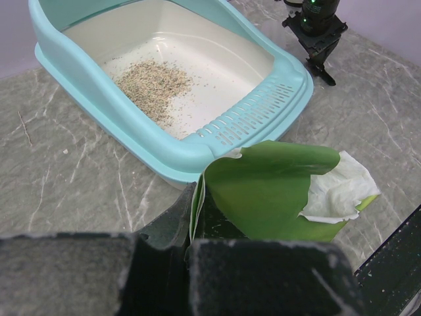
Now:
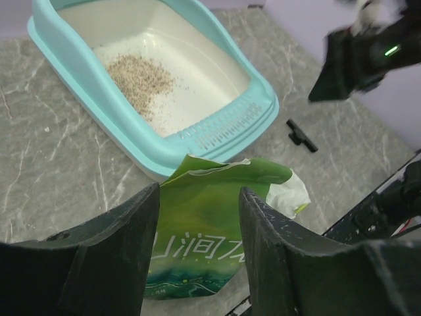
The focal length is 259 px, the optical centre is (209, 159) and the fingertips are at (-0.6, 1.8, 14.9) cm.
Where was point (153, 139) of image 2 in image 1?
[170, 143]
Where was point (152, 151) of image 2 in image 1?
[168, 156]
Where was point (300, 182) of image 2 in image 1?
[361, 167]
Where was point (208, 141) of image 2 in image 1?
[232, 136]
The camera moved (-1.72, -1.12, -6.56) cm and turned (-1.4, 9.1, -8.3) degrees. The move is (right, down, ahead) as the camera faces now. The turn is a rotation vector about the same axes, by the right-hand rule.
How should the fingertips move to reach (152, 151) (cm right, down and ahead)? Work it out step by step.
Same point in image 1: (168, 156)
Lens distortion: small
With the camera's turn undone = (168, 156) rotated by (1.4, -9.1, 8.3) degrees = (126, 140)
Disparity in x = 126 - 152 = -26 px
Pixels from centre = 126 - 209 = -83 px
Depth = (focal length * move right - pixels from centre * move ahead) / disparity = (259 * (-1.72) - (-83) * (-6.56)) / (-26) = (-445.48 - 544.48) / (-26) = -989.96 / (-26) = 38.1 cm
Right of the camera = (x - centre x) * depth / focal length = (152 - 209) * 38.1 / 259 = -8.4 cm
Down from the camera = (y - centre y) * depth / focal length = (151 - 159) * 38.1 / 259 = -1.2 cm
From the fingertips = (right, down, depth) - fingertips = (-8.4, -1.2, 38.1) - (-0.6, 1.8, 14.9) = (-7.8, -3.0, 23.2) cm
Between the fingers? no
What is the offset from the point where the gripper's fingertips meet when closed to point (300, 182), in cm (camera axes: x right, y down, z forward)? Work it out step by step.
Same point in image 1: (361, 167)
Lens distortion: small
With the camera's turn undone = (361, 167) rotated by (1.4, -9.1, 8.3) degrees = (308, 178)
Disparity in x = 308 - 300 = 8 px, too small to triangulate
Depth by eye: about 31.7 cm
Right of the camera = (x - centre x) * depth / focal length = (300 - 209) * 31.7 / 259 = 11.1 cm
Down from the camera = (y - centre y) * depth / focal length = (182 - 159) * 31.7 / 259 = 2.8 cm
From the fingertips = (right, down, depth) - fingertips = (11.1, 2.8, 31.7) - (-0.6, 1.8, 14.9) = (11.7, 1.0, 16.8) cm
Between the fingers? no
